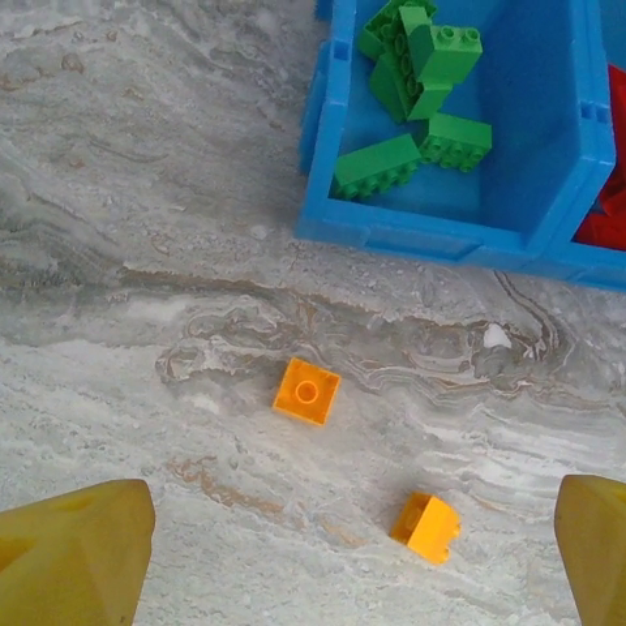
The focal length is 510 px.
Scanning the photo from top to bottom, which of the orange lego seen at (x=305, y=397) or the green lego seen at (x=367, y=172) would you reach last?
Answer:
The orange lego
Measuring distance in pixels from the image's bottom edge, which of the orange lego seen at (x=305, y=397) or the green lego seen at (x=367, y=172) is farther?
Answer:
The green lego
